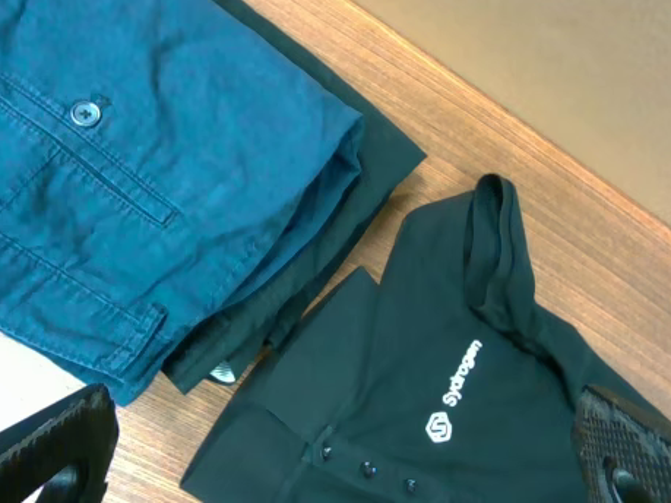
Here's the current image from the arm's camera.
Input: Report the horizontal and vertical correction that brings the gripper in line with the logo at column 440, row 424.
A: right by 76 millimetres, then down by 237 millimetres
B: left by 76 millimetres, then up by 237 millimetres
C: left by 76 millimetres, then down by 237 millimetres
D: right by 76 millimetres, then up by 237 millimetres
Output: A: right by 76 millimetres, then down by 237 millimetres
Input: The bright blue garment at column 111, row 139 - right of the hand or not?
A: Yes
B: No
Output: B: No
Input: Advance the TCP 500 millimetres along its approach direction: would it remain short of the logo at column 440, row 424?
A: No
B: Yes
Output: A: No
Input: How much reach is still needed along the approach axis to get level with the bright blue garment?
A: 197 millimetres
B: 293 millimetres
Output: A: 197 millimetres
